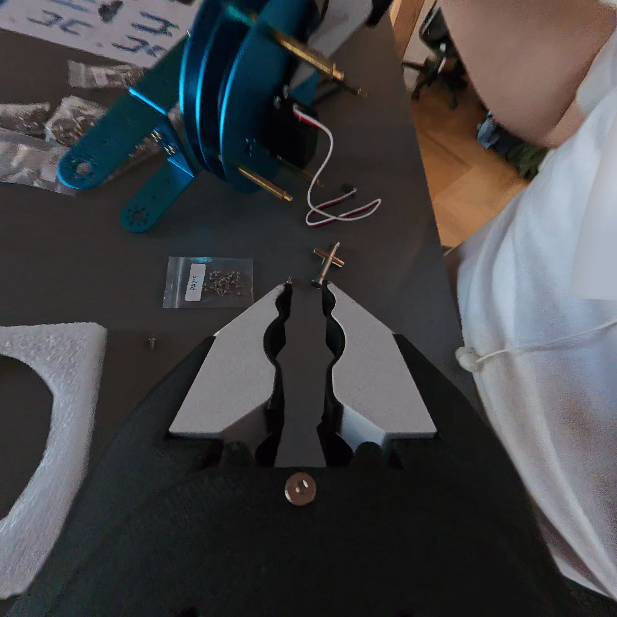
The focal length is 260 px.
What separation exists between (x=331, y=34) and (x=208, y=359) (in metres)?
0.206

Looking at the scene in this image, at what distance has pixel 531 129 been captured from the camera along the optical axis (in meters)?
0.294

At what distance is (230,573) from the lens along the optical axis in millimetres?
41

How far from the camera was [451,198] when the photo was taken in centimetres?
195.7

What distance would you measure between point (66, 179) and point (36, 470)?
15.0cm

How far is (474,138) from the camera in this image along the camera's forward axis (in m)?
2.377

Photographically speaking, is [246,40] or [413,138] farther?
[413,138]

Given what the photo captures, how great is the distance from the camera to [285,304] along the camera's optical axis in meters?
0.128

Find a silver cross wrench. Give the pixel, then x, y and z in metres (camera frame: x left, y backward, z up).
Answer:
(329, 263), at (-0.016, -0.204, 0.035)

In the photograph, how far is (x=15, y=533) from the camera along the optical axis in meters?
0.112

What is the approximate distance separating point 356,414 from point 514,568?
3.6 centimetres

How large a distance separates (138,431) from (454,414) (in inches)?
3.16

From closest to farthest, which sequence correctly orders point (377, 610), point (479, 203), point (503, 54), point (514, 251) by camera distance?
1. point (377, 610)
2. point (514, 251)
3. point (503, 54)
4. point (479, 203)

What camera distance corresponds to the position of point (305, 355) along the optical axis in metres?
0.178

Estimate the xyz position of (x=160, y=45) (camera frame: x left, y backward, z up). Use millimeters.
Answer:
(168, -294, 299)

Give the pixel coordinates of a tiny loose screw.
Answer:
(289, 278)

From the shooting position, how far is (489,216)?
1.947m

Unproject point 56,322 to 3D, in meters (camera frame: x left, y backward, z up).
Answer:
(0.156, -0.160, -0.009)

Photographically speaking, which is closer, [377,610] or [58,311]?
[377,610]
